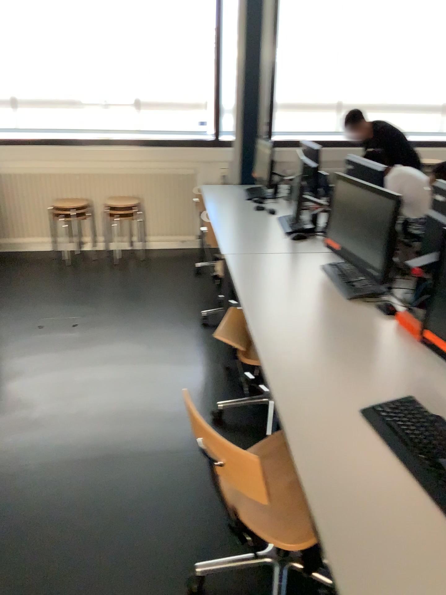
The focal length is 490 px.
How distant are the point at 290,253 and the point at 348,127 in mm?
2145

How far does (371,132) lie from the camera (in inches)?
168

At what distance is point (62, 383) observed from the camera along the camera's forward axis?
284 cm

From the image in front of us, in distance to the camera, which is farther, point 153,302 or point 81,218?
point 81,218

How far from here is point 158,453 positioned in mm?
2309

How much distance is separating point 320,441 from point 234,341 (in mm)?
1173

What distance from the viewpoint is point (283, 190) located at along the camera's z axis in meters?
4.31

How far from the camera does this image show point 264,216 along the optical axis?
369 centimetres

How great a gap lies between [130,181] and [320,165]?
189 centimetres

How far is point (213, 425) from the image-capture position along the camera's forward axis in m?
2.55

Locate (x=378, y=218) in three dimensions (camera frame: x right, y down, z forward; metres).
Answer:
(0.69, -0.32, 2.19)

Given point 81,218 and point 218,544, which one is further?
point 81,218

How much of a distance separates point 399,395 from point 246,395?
1.35 meters

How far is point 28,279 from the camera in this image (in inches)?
172

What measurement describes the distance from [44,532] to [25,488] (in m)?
0.27

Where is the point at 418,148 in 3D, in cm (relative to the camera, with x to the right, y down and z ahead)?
(171, -124, 431)

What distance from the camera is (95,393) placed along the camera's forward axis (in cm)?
276

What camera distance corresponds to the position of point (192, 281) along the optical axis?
440 centimetres

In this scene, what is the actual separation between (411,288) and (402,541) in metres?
1.45

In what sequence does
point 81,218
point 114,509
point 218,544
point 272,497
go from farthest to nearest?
point 81,218 > point 114,509 > point 218,544 > point 272,497

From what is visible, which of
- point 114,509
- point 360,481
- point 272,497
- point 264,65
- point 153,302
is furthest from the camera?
point 264,65

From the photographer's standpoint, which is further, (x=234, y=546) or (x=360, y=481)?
(x=234, y=546)

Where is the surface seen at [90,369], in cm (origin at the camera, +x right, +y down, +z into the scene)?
(-79, 47, 299)
